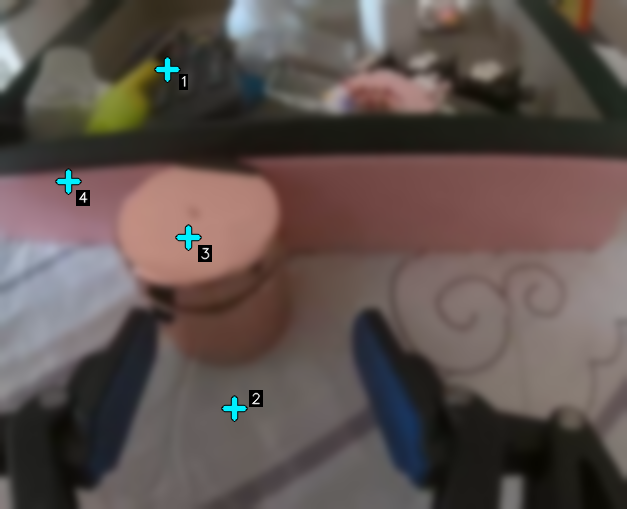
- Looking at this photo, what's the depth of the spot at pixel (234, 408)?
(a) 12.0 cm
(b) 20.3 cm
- (a)
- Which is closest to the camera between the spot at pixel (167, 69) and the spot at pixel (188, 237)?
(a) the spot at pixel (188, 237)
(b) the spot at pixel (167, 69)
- (a)
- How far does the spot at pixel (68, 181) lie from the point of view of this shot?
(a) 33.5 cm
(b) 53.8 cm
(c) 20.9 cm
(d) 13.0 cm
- (d)
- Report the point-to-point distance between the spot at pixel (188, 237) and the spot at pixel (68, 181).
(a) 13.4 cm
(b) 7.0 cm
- (b)
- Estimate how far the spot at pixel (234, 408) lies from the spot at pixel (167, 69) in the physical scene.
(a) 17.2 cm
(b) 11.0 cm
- (a)
